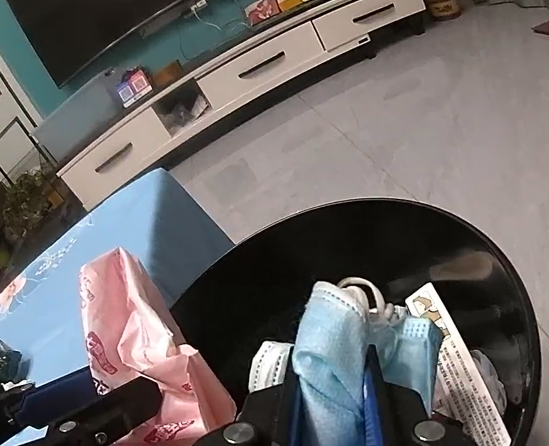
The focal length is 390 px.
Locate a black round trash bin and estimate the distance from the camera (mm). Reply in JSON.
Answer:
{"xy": [521, 305], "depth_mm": 128}

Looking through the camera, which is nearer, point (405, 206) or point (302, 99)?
point (405, 206)

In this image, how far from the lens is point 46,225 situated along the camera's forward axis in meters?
1.735

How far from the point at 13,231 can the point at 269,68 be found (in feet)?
5.437

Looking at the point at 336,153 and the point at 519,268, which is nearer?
the point at 519,268

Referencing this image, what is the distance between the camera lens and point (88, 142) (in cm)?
175.9

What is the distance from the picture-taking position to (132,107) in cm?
173.4

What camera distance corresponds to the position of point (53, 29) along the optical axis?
1624 mm

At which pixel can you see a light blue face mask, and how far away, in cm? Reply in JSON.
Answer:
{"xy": [336, 355], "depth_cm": 10.0}

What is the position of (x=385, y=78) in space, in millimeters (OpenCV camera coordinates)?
(450, -624, 1530)

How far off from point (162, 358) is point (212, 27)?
205.4 cm

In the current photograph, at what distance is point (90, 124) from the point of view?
1.790 m

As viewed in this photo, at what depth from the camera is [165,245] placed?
1.268 feet

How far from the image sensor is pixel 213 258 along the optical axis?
48.6 cm

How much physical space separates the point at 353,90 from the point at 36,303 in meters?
1.478

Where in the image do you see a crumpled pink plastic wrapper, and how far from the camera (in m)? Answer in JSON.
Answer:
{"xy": [122, 330], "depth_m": 0.168}

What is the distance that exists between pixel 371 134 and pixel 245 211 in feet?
1.571

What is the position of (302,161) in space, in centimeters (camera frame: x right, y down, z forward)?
(9.1, -20.7, 130.5)

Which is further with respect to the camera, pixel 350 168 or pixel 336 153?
pixel 336 153

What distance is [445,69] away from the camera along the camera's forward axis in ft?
4.465
